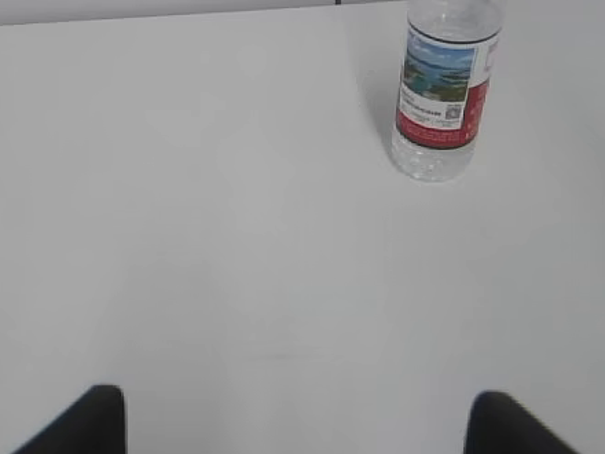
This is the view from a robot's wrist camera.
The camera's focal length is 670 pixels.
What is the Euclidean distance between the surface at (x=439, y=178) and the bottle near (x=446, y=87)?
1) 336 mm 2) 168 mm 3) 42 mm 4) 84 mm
4) 84 mm
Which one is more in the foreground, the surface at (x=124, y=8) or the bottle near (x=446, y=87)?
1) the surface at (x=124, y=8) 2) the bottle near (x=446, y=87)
2) the bottle near (x=446, y=87)
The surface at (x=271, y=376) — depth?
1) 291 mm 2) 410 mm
2) 410 mm
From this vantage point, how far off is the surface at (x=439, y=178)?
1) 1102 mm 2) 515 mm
2) 515 mm
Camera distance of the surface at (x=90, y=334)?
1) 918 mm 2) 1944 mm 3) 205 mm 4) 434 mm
4) 434 mm
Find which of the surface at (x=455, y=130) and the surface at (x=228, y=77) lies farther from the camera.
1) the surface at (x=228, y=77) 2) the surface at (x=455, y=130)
1) the surface at (x=228, y=77)
